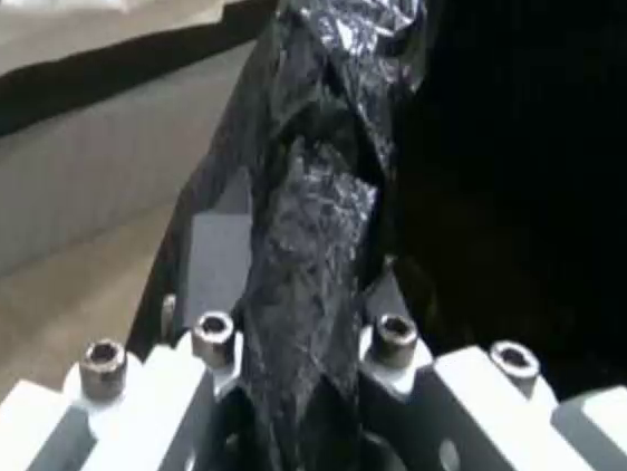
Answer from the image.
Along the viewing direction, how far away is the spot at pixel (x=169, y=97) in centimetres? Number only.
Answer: 64.9
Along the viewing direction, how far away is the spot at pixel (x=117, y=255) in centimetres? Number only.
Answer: 70.0
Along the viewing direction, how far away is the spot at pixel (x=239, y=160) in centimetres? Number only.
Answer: 12.7
